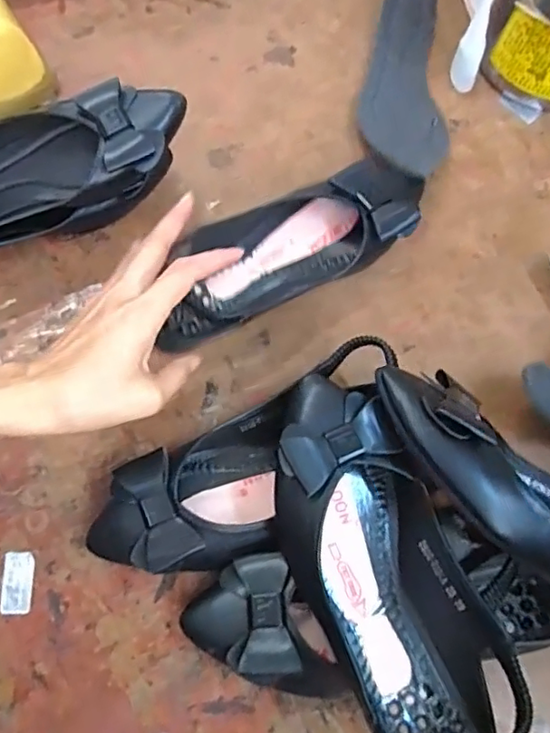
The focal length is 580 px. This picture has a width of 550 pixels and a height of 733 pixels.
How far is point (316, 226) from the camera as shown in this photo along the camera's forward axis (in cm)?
48.8

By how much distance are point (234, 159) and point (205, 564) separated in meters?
0.348

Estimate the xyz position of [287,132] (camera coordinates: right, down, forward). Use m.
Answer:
(0.011, -0.217, 0.537)

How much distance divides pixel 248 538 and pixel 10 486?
0.182 meters

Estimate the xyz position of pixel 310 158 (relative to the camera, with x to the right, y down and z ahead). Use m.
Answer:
(0.031, -0.189, 0.526)

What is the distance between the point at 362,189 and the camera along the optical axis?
0.466m

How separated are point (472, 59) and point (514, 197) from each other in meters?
0.132

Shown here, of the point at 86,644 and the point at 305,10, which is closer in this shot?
the point at 86,644

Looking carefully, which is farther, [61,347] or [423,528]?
[423,528]

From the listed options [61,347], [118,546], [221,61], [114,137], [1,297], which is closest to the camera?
[61,347]

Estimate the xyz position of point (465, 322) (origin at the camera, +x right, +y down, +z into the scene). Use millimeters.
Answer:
(156, -37, 482)

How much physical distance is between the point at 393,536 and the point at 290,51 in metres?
0.465

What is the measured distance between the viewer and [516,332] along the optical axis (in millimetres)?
479

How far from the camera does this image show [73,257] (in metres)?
0.479

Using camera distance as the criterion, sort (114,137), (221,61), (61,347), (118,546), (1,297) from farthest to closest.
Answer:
(221,61)
(1,297)
(114,137)
(118,546)
(61,347)

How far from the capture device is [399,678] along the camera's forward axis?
0.353 meters

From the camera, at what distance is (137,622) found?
38.9 centimetres

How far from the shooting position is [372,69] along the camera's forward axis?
1.829 feet

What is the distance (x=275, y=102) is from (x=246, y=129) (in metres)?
0.041

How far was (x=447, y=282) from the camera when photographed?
491mm

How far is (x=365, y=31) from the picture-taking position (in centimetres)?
57.2

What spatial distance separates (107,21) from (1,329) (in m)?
0.337

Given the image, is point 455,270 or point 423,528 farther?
point 455,270
